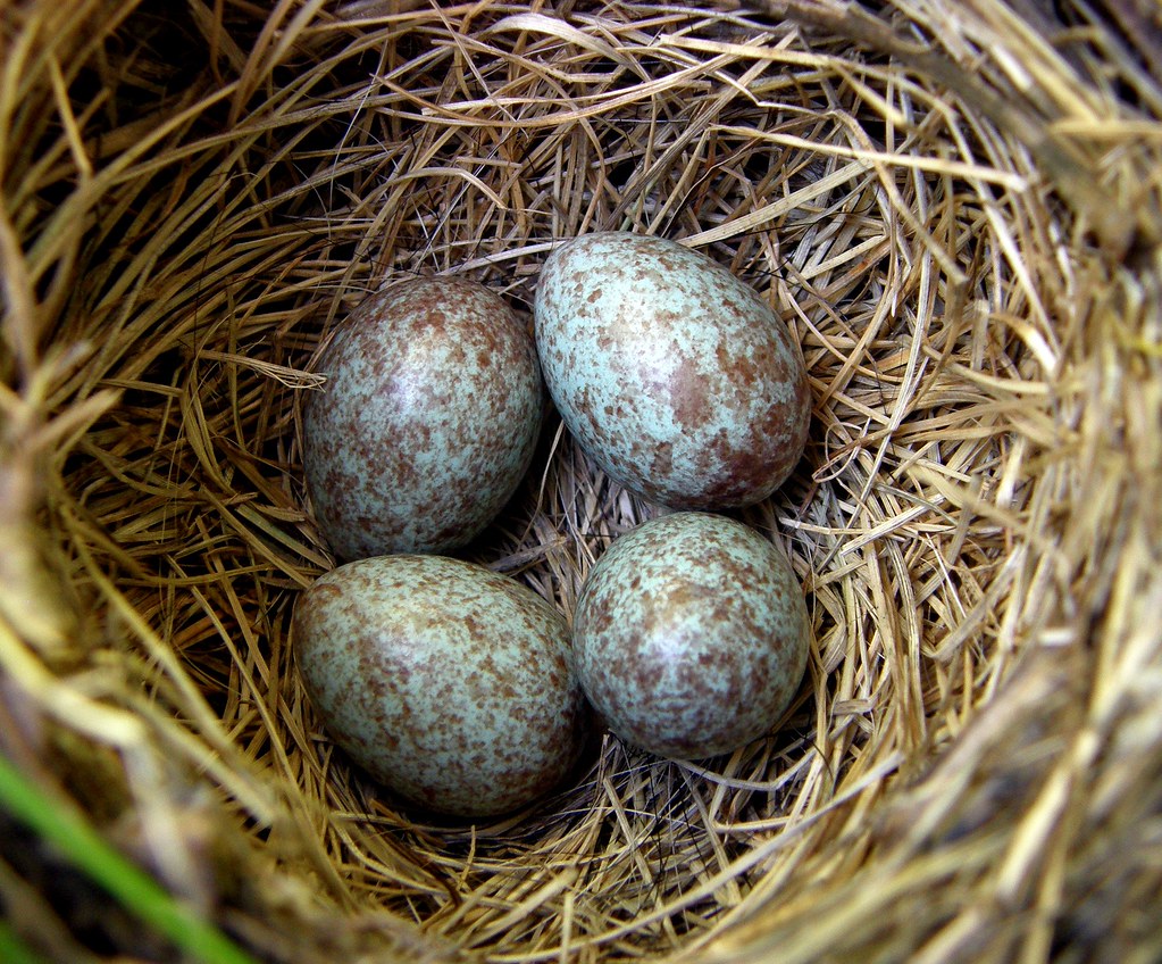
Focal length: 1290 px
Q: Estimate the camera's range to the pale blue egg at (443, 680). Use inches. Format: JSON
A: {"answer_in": 4.3}
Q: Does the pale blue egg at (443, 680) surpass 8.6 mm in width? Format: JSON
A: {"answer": true}
